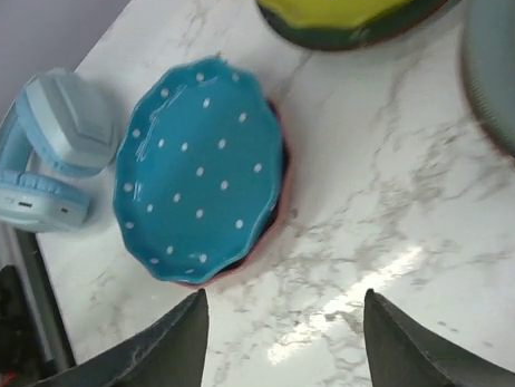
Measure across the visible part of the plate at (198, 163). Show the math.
Physical size ≈ 19.1 cm
Edge pixels: (160, 279), (236, 70)
Apparent size = √((236 - 160)² + (279 - 70)²) = 222 px
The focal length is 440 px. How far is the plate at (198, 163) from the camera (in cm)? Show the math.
Depth = focal length × physical size / apparent size = 440 × 19.1 / 222 = 37.9 cm
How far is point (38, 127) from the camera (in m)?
0.421
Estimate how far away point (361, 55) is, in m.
0.361
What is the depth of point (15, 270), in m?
0.554
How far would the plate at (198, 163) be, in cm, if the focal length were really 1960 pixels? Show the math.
Depth = focal length × physical size / apparent size = 1960 × 19.1 / 222 = 168.6 cm
